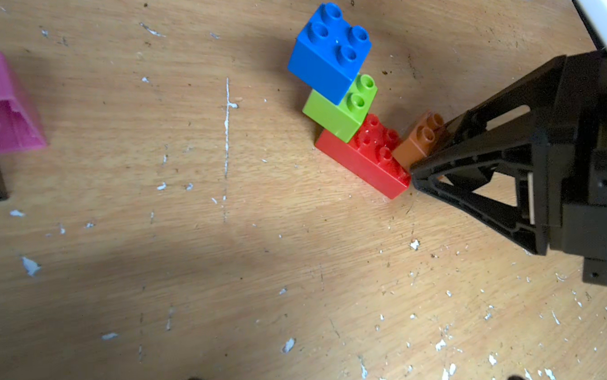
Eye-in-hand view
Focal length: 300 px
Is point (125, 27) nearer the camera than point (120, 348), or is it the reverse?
The nearer one is point (120, 348).

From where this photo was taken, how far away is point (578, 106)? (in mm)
Somewhere near 106 millimeters.

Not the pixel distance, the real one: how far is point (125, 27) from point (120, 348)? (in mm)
Estimated: 154 millimeters.

